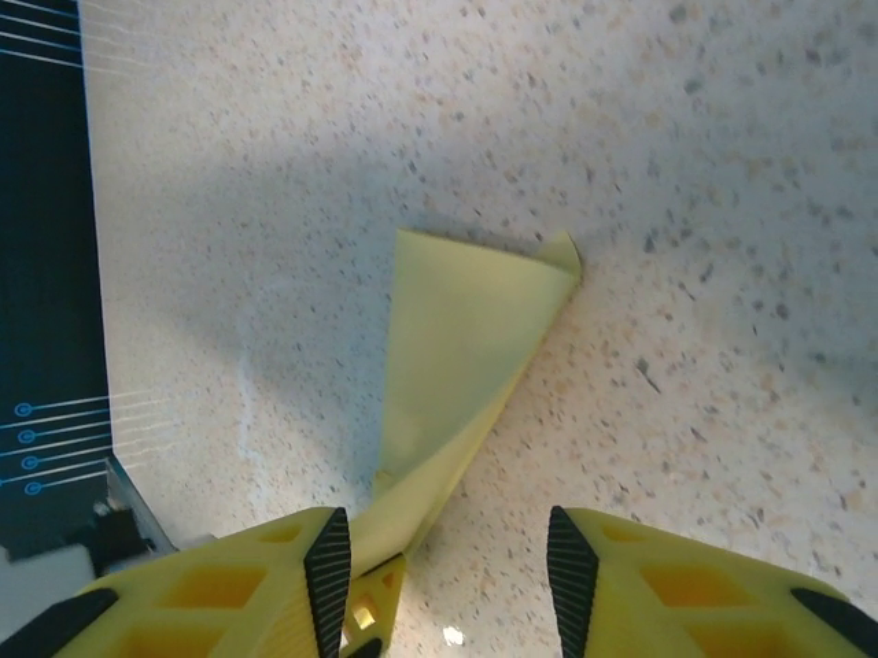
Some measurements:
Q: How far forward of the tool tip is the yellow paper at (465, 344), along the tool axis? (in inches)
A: 3.8
